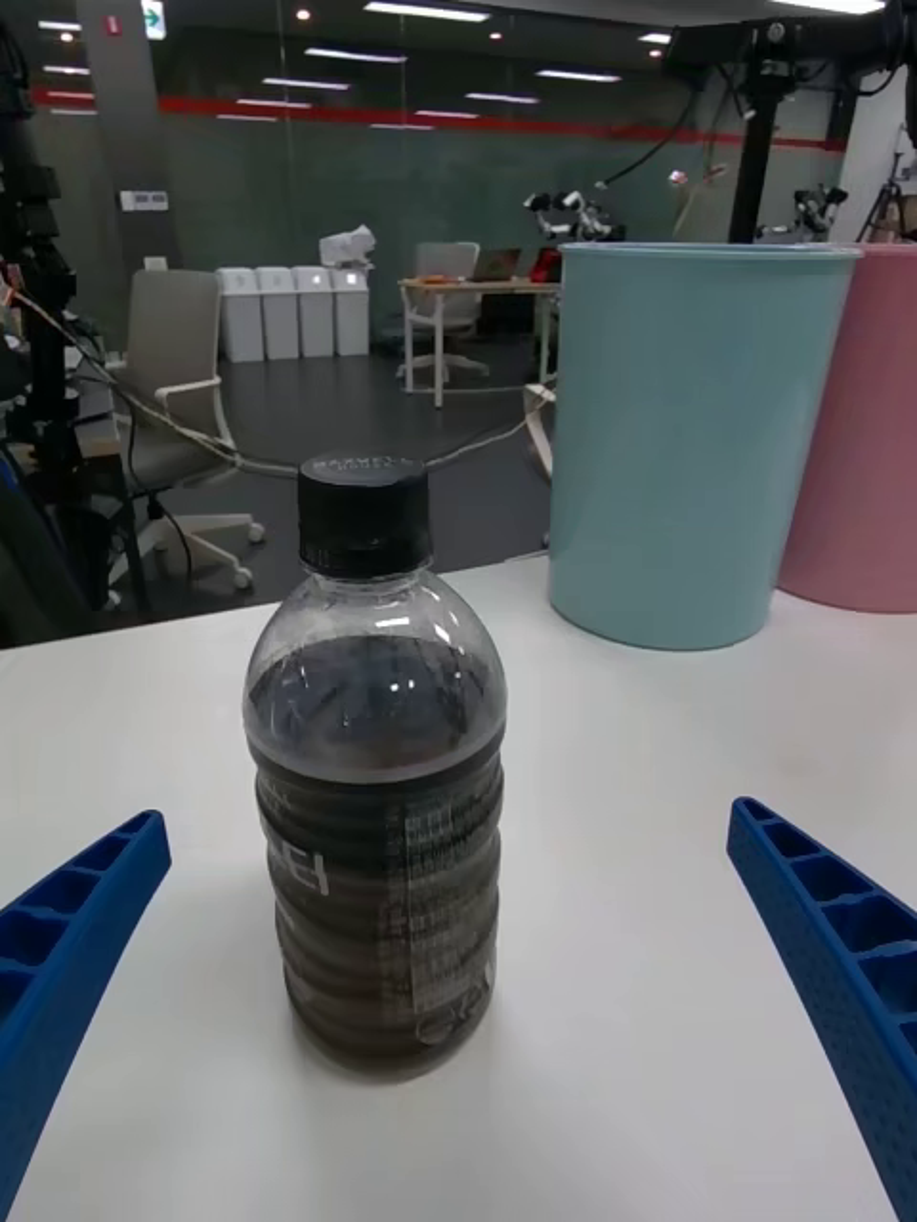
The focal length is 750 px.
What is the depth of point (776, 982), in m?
0.25
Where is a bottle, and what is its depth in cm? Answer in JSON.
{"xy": [373, 722], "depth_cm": 16.7}
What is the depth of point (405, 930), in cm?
19.5
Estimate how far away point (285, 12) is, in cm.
568.1
